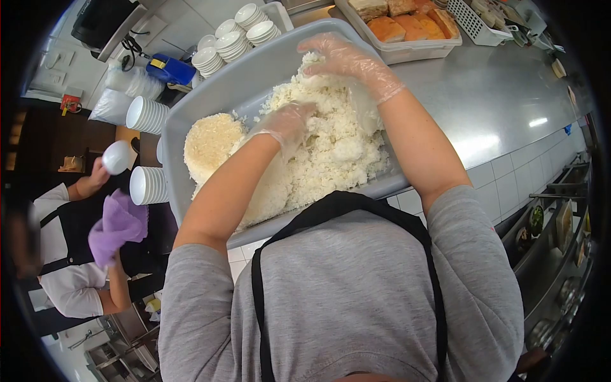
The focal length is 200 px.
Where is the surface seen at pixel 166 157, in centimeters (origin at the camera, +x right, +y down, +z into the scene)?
(-33.4, -8.7, 38.0)

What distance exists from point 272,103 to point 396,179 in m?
0.326

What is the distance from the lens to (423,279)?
0.445 ft

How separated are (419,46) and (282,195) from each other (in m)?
0.464

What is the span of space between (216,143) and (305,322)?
0.383m

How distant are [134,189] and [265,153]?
0.440m

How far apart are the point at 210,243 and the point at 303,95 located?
345 millimetres

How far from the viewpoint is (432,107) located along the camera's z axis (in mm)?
367

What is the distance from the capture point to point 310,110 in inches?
14.15

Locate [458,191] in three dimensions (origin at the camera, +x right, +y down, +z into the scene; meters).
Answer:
(0.179, -0.003, 0.176)

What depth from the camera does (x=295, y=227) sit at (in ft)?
0.789

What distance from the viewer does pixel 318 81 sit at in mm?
355

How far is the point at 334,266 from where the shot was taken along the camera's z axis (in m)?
0.183

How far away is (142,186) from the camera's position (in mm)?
386

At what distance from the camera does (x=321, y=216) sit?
0.850ft

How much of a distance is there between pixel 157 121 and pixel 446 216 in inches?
29.81

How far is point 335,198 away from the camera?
253 millimetres

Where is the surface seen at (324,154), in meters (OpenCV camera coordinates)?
(0.038, -0.077, 0.383)
